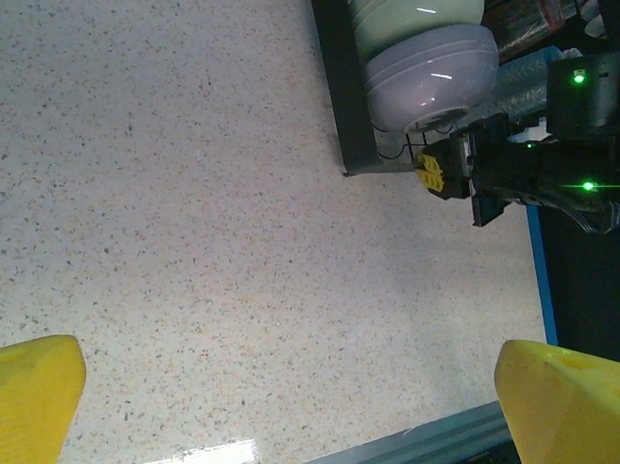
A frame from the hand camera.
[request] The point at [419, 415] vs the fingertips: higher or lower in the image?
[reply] lower
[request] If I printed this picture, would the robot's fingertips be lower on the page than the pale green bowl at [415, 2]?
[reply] yes
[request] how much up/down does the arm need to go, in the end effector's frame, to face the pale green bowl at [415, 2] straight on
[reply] up 70mm
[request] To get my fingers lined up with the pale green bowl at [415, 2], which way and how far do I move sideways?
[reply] right 124mm
